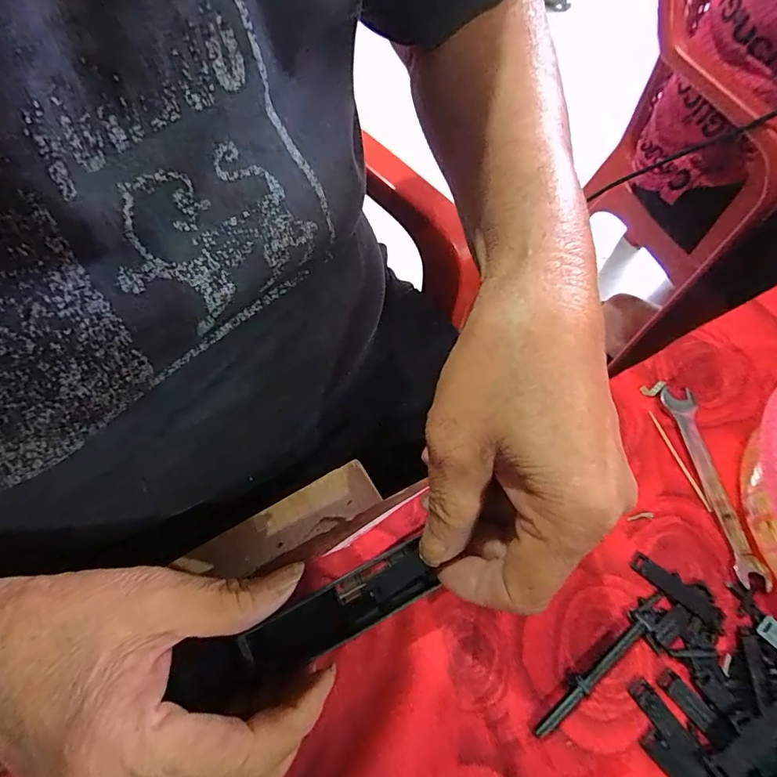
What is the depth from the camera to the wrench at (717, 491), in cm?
26.3
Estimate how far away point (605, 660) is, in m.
0.214
